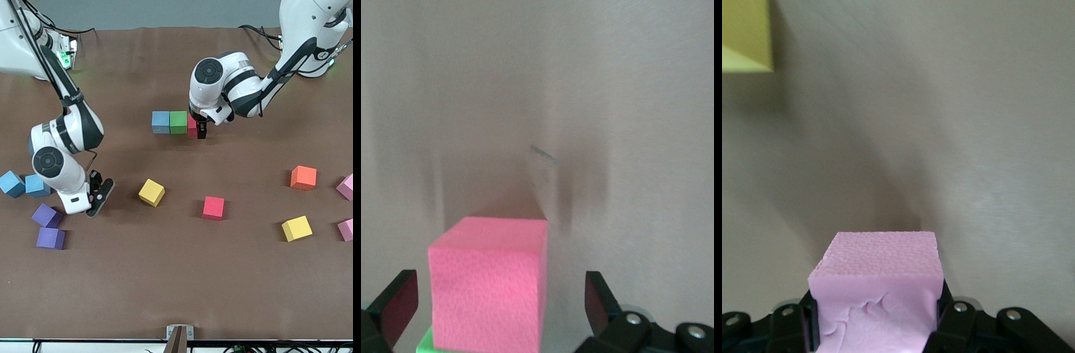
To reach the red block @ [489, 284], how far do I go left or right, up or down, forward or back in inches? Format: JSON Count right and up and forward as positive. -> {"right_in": 0, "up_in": 1, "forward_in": -1}
